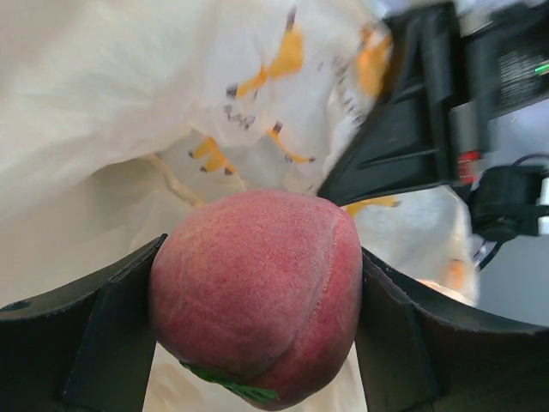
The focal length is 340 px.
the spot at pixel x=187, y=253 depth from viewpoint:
10.5 centimeters
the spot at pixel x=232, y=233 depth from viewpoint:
10.7 centimeters
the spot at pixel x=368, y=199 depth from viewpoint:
23.1 centimeters
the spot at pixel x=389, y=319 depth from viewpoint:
9.1 centimeters
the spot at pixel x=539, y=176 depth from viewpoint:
37.5 centimeters
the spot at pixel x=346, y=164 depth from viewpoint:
20.9 centimeters
